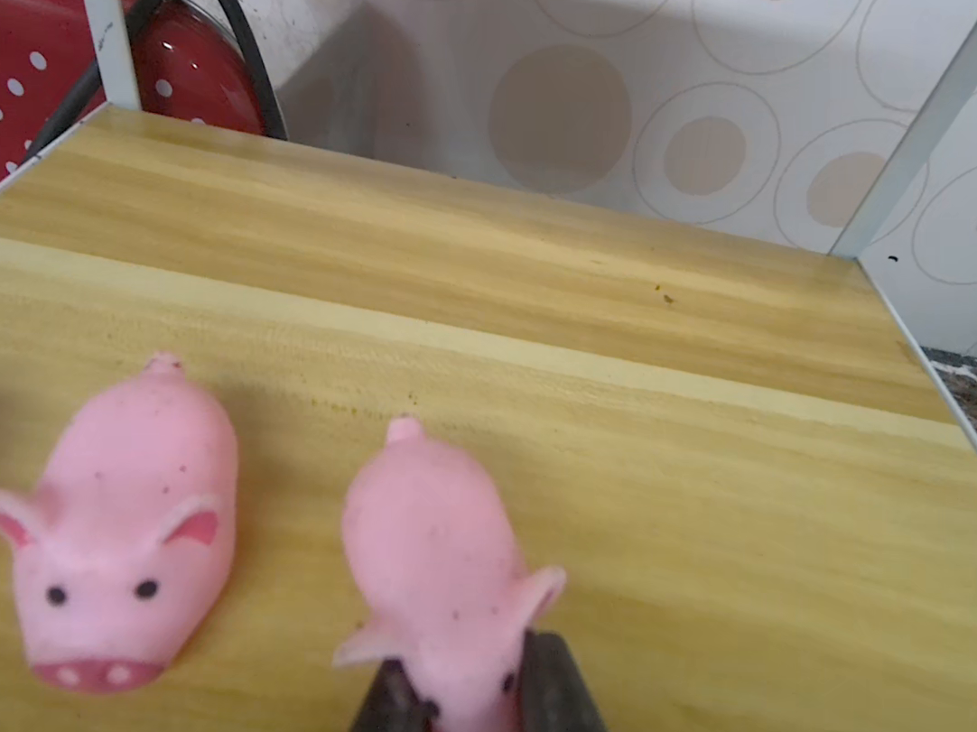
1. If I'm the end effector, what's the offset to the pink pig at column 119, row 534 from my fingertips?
2.1 inches to the left, then 0.9 inches up, then 0.1 inches forward.
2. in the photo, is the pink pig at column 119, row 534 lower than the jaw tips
No.
